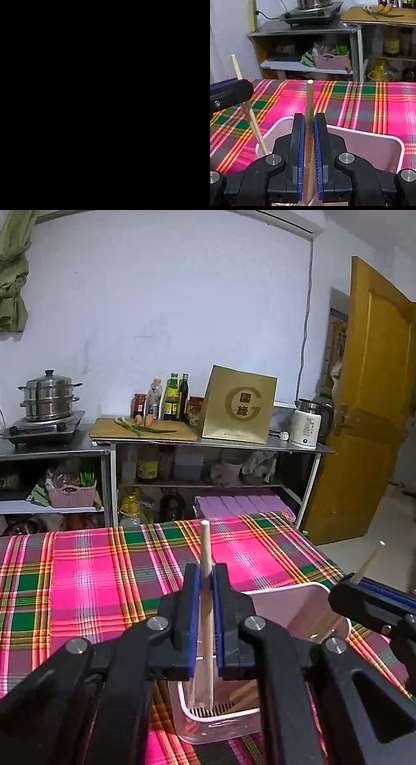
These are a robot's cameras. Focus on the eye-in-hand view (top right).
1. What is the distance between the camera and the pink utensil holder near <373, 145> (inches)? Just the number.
8.0
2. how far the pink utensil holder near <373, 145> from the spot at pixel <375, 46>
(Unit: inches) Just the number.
49.1
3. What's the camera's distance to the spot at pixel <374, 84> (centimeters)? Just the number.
52.1
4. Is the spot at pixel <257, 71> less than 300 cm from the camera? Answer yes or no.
Yes
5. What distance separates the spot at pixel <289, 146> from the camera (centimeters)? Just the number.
9.4
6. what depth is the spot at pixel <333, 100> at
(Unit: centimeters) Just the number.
49.0
